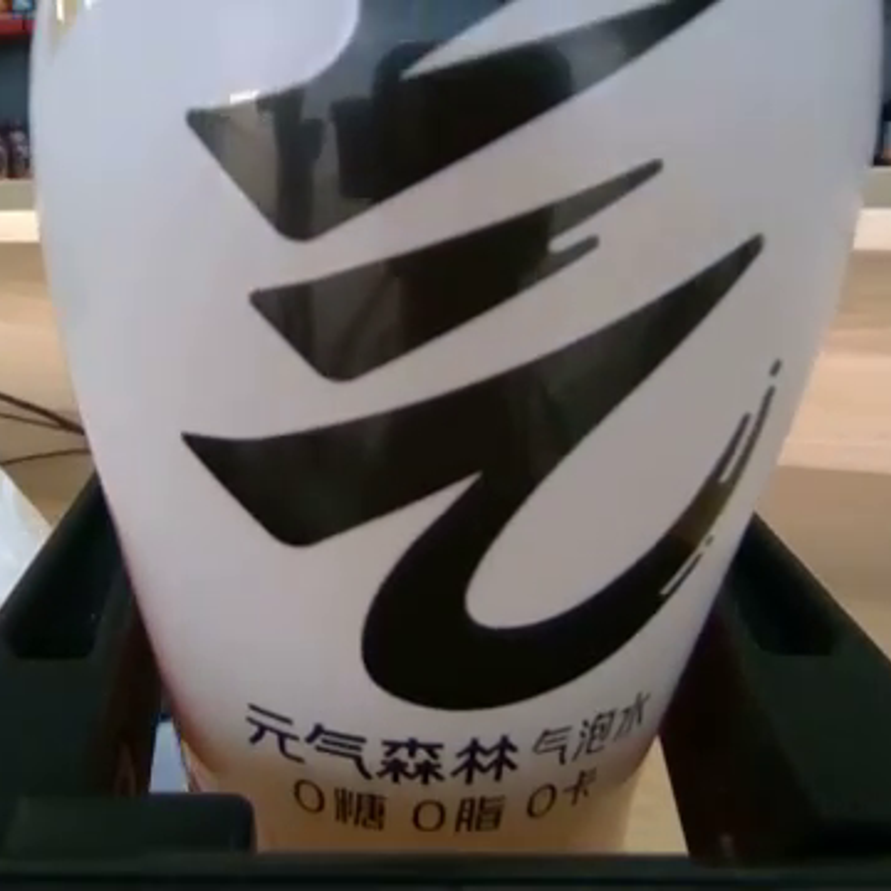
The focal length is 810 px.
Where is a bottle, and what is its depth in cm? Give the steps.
Position in the image: (429, 565)
Edge pixels: (87, 426), (788, 426)
Span in the image = 788 - 87 = 701 px
Physical span ≈ 6.0 cm
Depth = focal length · physical span / span in the image = 810 · 6.0 / 701 = 6.9 cm
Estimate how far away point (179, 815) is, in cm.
6.2
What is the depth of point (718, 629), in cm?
8.4
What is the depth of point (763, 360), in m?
0.06
